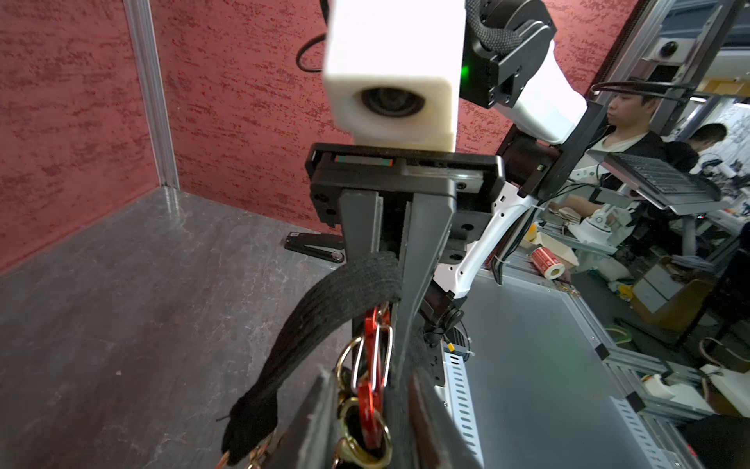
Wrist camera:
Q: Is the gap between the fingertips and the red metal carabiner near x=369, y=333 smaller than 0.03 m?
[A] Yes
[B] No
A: [A]
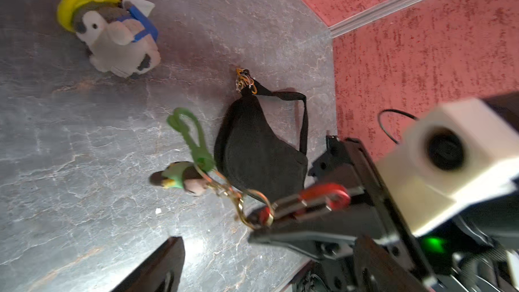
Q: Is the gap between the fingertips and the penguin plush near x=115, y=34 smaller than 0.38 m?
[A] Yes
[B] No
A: [A]
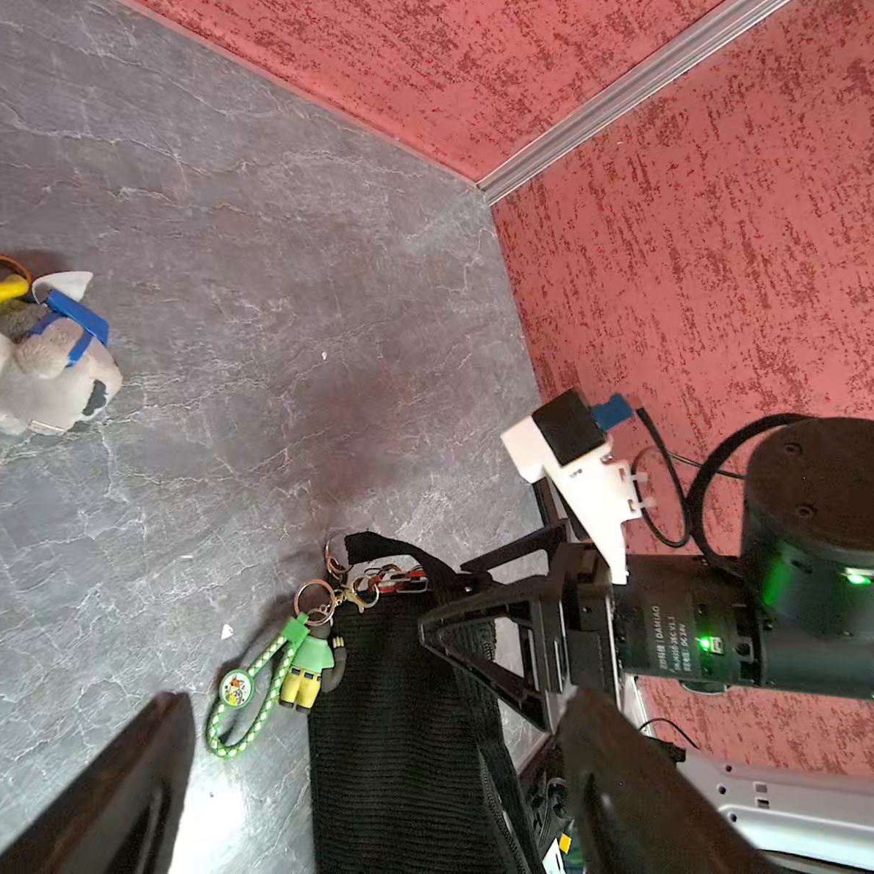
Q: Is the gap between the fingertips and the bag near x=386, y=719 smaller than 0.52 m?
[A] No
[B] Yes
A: [B]
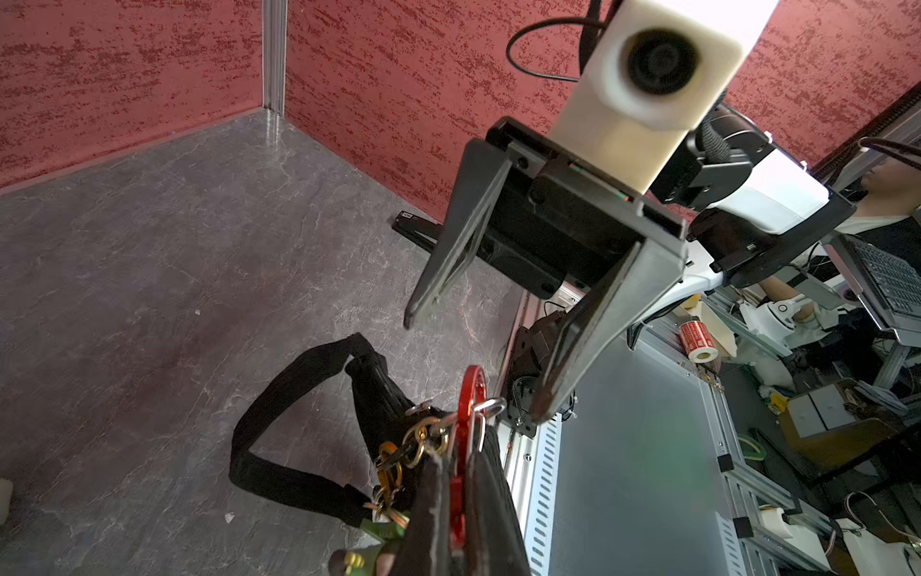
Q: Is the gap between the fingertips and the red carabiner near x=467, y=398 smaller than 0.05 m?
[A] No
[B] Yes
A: [B]
